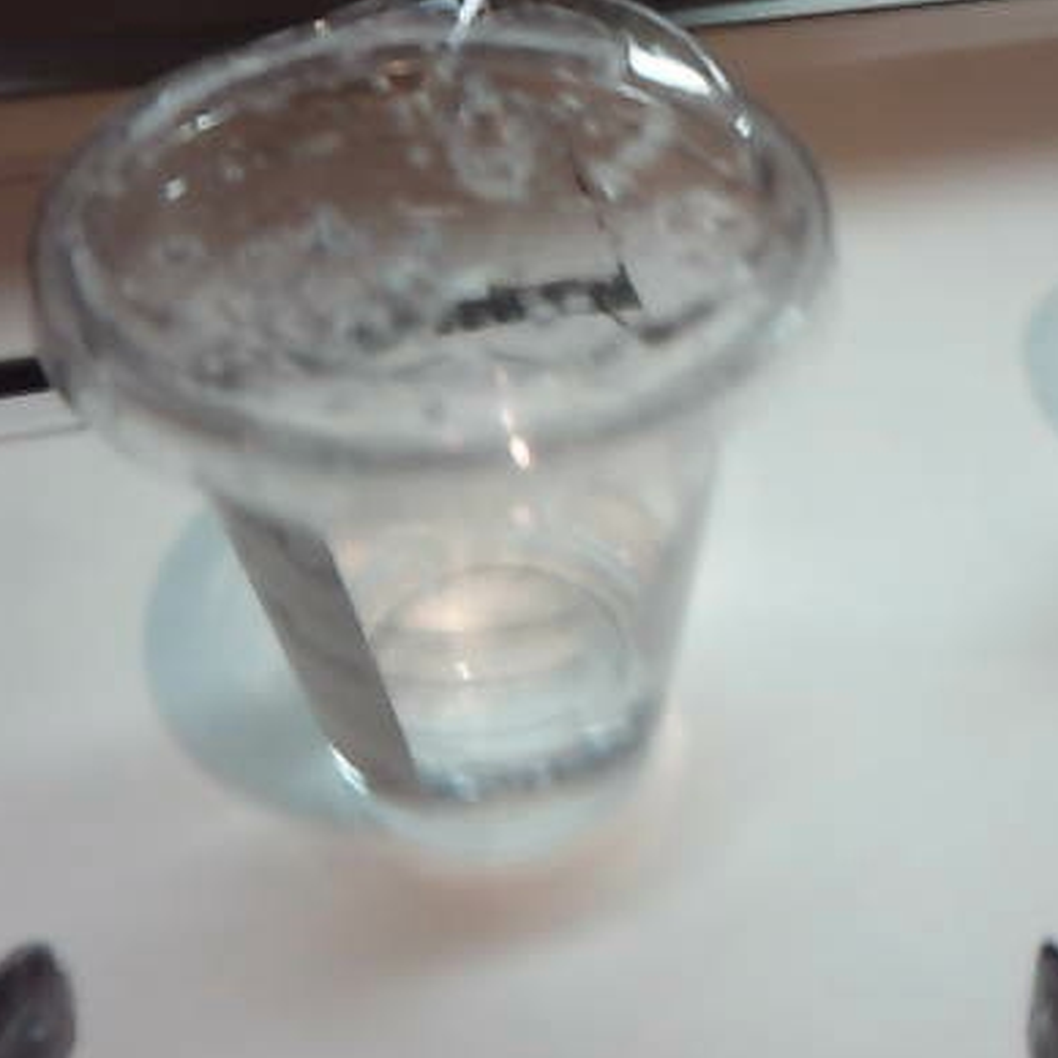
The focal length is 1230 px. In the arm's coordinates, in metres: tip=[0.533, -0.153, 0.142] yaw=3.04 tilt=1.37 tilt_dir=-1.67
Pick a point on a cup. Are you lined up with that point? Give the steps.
Cup: pixel (434, 388)
Spot straight below the gripper: below the image
Error right in the image ~ -0.018 m
Error up in the image ~ 0.067 m
Image right, in the arm's axes = (cos(yaw), sin(yaw)) = (cos(3.04), sin(3.04)) = (-0.995, 0.101)
Image up, in the arm's axes = (-sin(yaw), cos(yaw)) = (-0.101, -0.995)
Move = error right * image right + error up * image up = -0.018 * (-0.995, 0.101) + 0.067 * (-0.101, -0.995) = (0.011, -0.068) m
Goal = tip + move = (0.533, -0.153) + (0.011, -0.068) = (0.544, -0.221) m
Distance to move = sqrt(0.011**2 + (-0.068)**2) = 0.069 m
Lined up (within 0.02 m)? 0.069 >= 0.02, so no
